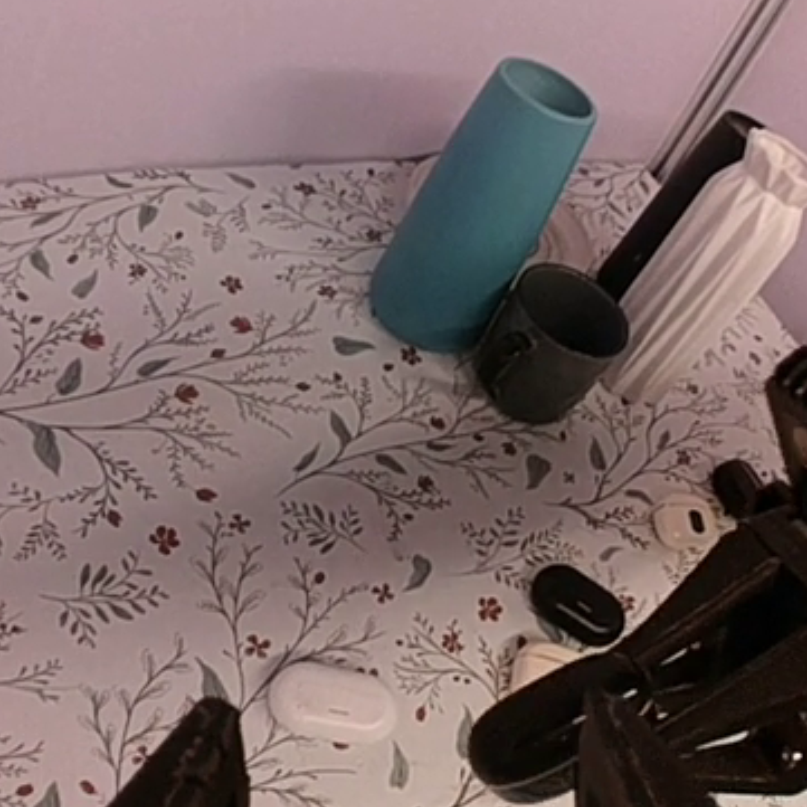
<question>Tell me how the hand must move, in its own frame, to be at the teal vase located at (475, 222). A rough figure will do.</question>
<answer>Move 0.04 m right, 0.05 m down and 0.41 m forward.</answer>
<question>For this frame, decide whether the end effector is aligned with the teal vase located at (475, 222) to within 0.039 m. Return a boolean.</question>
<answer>false</answer>
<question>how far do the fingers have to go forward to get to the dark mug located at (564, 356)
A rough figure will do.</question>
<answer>Around 0.38 m to go.</answer>
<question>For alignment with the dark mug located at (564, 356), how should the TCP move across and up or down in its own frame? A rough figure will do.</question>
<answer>The in-plane displacement from the gripper axis to the dark mug located at (564, 356) amounts to 0.10 m right and 0.13 m down.</answer>
